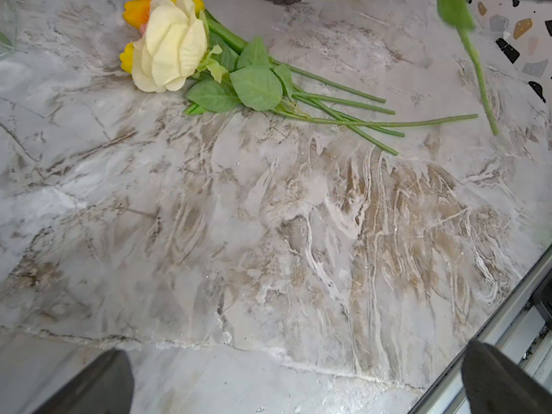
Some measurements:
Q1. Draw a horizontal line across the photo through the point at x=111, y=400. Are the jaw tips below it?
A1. No

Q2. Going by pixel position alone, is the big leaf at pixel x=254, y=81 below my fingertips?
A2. No

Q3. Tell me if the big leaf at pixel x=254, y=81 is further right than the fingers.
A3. No

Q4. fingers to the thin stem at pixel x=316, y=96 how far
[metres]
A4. ~0.353 metres

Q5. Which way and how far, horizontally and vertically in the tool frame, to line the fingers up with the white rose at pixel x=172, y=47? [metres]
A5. Left: 0.104 metres, up: 0.043 metres

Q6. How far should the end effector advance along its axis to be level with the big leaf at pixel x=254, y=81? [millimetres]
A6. ~273 millimetres

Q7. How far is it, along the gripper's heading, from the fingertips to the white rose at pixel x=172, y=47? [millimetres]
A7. ~234 millimetres

